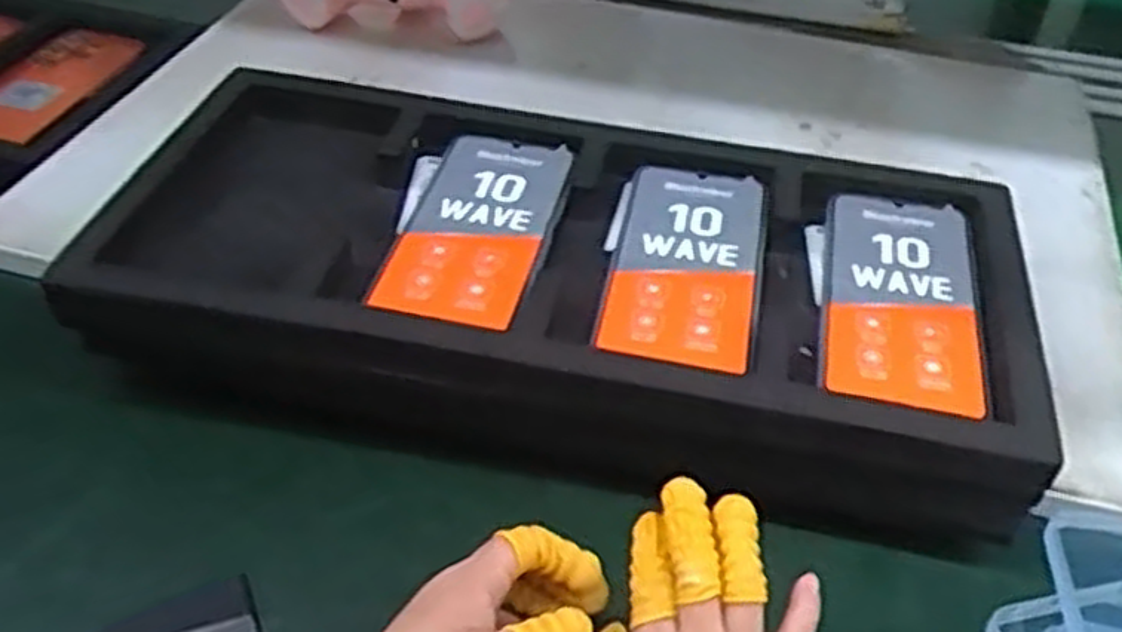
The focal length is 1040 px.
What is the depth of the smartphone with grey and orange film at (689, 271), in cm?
56.5
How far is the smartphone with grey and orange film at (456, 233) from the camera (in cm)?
57.8
